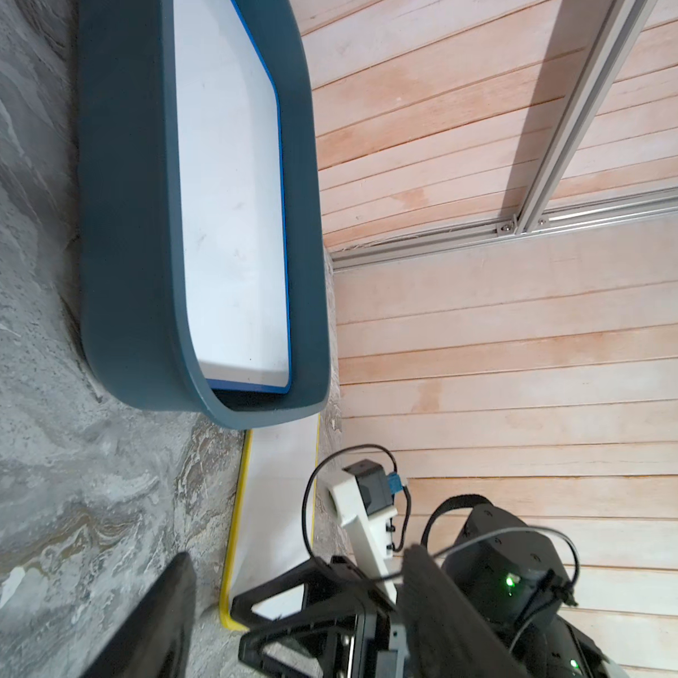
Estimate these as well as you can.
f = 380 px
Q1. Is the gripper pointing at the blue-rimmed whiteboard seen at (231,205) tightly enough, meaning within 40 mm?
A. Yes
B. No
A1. B.

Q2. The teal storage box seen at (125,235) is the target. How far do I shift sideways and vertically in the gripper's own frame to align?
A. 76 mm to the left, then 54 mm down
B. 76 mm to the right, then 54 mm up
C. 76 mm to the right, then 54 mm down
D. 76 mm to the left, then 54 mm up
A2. D.

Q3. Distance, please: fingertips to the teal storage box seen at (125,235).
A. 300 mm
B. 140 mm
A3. B.

